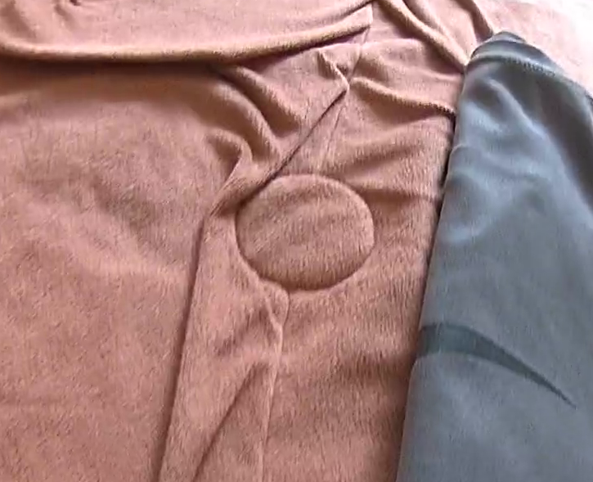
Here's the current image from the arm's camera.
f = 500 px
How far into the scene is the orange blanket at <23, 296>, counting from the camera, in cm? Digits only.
16.7

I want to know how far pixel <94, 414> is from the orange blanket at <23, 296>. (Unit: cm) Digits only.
5.2

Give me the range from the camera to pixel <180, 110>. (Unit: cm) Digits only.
22.2

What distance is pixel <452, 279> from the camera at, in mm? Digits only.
192

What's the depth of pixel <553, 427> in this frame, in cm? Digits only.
17.1

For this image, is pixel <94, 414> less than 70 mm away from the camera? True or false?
False

